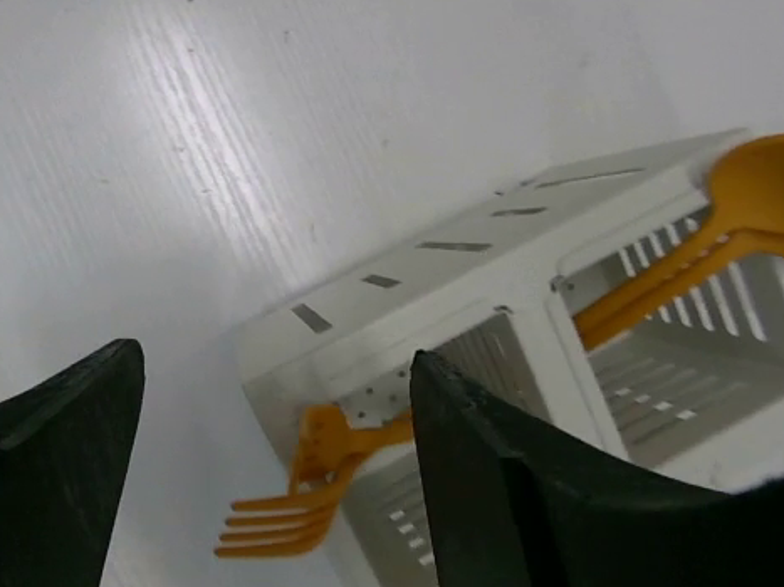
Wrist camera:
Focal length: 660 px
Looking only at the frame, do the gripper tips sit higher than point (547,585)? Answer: yes
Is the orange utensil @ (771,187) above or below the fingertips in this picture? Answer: above
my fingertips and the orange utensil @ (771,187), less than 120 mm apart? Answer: no
